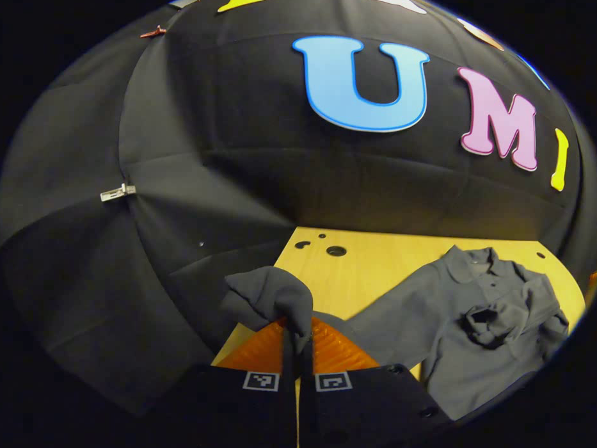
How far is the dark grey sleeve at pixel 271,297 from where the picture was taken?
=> In camera coordinates, the dark grey sleeve at pixel 271,297 has a depth of 14 cm.
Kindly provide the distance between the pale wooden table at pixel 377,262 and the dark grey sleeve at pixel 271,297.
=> In the real scene, the pale wooden table at pixel 377,262 and the dark grey sleeve at pixel 271,297 are separated by 40 cm, point to point.
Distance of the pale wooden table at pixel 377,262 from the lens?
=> The range from the camera to the pale wooden table at pixel 377,262 is 47 cm.
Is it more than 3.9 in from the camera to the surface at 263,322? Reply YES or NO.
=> YES
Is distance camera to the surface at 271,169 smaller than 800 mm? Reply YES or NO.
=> YES
